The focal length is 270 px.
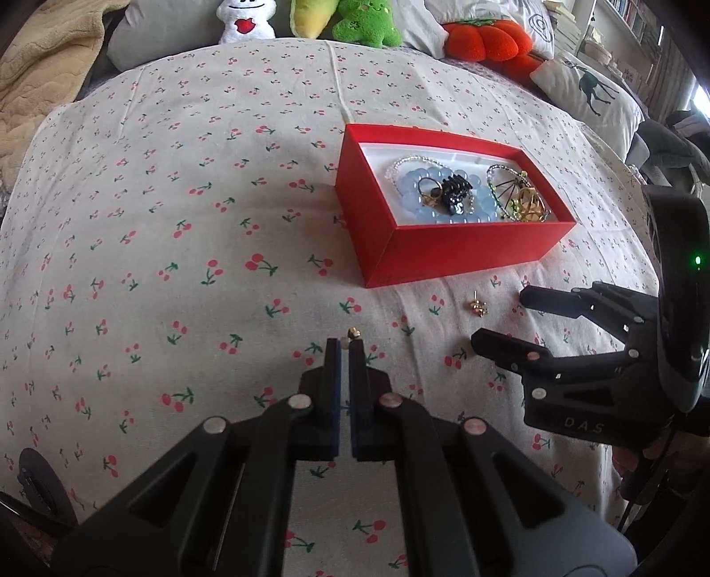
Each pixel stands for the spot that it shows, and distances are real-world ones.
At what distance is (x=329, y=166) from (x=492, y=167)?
13.0 cm

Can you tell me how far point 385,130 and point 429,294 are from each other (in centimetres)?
11.4

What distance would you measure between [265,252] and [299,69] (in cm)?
29.3

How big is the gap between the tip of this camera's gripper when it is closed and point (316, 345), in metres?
0.015

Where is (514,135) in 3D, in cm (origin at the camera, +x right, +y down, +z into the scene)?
(27.8, -23.6, 33.4)

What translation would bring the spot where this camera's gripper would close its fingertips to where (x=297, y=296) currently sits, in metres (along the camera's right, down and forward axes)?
(-0.025, -0.026, 0.017)

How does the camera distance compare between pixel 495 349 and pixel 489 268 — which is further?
pixel 489 268

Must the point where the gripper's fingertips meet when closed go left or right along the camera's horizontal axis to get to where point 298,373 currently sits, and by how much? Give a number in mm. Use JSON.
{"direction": "left", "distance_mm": 22}

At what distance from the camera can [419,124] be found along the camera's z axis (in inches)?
10.09

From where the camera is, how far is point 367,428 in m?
0.070

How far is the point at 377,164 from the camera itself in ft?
0.550

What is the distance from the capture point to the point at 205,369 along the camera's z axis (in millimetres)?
121

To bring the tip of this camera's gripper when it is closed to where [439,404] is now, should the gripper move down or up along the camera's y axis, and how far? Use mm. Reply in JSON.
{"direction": "down", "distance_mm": 33}

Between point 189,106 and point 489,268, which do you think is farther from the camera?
point 189,106

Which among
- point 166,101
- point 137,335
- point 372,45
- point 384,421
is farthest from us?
point 372,45

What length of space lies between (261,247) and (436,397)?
0.132 metres

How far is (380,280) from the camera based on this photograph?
158 mm

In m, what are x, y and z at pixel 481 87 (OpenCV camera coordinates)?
(0.251, -0.349, 0.357)

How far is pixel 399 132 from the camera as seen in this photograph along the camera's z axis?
0.168 meters

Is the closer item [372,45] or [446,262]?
[446,262]

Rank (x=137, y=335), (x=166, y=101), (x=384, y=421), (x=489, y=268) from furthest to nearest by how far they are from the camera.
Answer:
1. (x=166, y=101)
2. (x=489, y=268)
3. (x=137, y=335)
4. (x=384, y=421)

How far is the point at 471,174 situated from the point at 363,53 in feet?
0.989

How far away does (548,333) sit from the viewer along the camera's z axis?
16.4cm

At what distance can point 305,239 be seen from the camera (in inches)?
6.62

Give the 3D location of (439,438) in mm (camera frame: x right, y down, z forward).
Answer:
(25, 42, 61)

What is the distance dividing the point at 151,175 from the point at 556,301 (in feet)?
1.132

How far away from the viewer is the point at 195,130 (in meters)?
0.214
